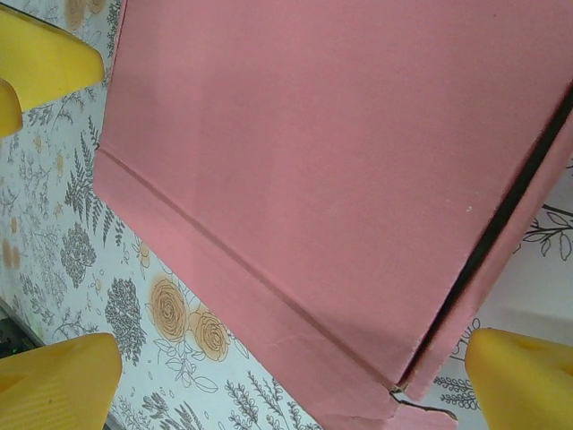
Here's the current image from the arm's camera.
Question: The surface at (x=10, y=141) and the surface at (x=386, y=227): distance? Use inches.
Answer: 18.8

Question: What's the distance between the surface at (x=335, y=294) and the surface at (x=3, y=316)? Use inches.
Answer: 21.0

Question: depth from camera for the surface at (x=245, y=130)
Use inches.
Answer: 5.0

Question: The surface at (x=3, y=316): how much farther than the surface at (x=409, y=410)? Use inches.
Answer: 14.0

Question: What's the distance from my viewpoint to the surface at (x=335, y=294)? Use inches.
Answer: 4.1

